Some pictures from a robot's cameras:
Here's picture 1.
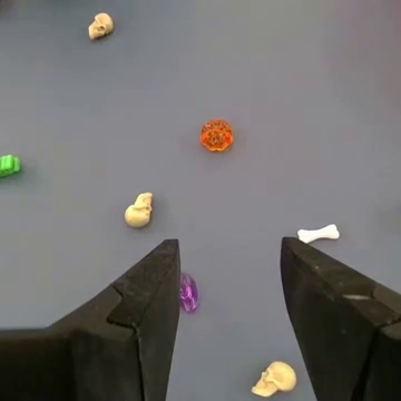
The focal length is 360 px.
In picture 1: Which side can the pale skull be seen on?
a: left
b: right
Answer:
b: right
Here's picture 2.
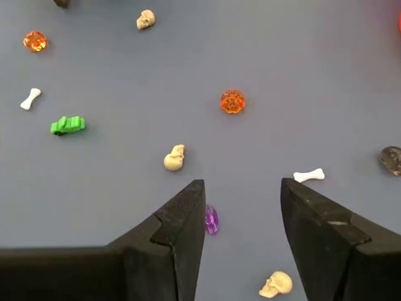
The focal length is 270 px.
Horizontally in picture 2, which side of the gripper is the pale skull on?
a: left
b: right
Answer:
b: right
